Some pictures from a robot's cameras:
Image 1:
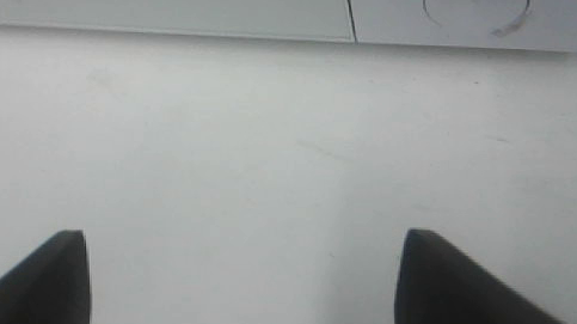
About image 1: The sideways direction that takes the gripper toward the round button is right.
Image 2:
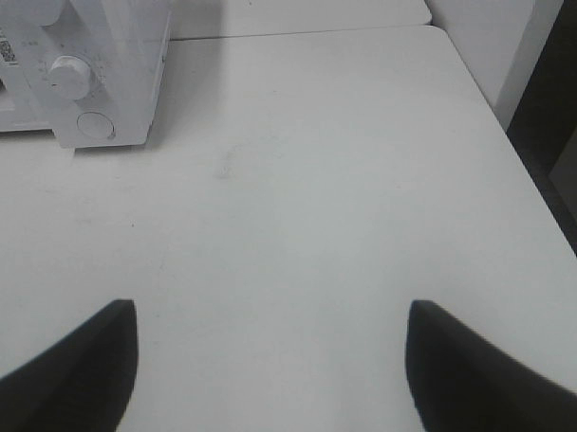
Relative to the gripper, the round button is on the left.
